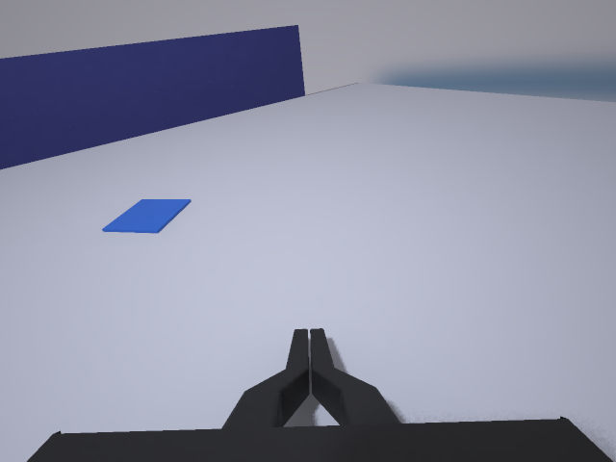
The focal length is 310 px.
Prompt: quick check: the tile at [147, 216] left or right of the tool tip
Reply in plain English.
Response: The tile at [147, 216] is positioned to the gripper's left.

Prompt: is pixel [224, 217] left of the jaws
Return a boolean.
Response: True

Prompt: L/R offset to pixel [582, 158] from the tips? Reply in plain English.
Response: Measured left/right from the fingertips, pixel [582, 158] sits 22.1 cm to the right.

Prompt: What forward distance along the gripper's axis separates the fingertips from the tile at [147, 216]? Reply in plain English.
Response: The axial distance from the jaws to the tile at [147, 216] is 12.4 cm.

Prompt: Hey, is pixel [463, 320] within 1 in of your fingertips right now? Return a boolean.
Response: False

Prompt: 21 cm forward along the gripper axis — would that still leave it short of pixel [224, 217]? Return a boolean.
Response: False

